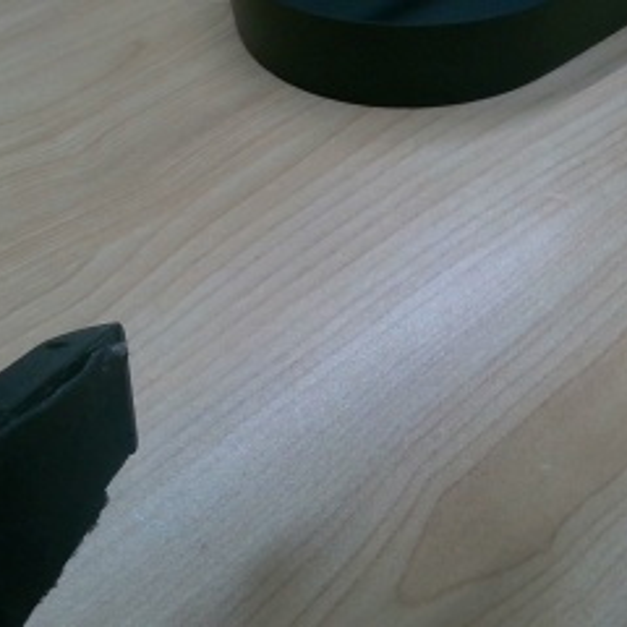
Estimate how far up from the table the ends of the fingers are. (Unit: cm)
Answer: I'd estimate 3.1cm.
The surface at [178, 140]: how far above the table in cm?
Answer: Its height is 0.0cm.
